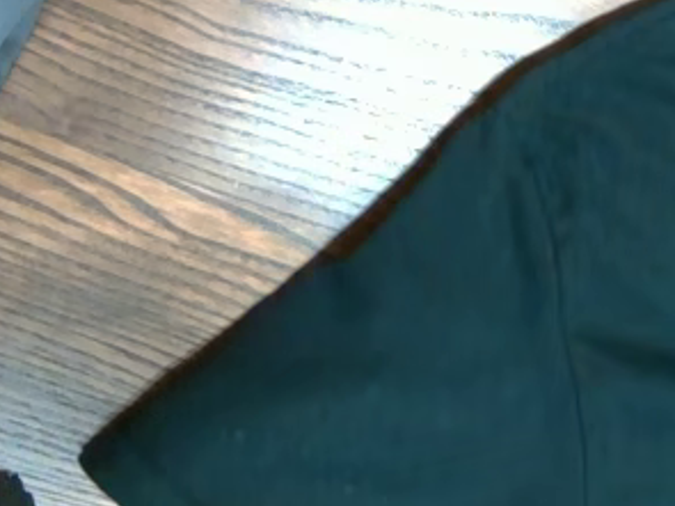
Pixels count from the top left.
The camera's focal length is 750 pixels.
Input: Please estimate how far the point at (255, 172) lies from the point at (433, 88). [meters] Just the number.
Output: 0.066
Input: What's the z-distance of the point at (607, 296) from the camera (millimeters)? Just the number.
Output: 270
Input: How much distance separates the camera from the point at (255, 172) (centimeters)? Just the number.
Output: 24.4
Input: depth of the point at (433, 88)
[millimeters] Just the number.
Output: 248
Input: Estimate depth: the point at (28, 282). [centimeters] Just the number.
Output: 23.9
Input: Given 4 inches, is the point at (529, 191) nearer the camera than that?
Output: no
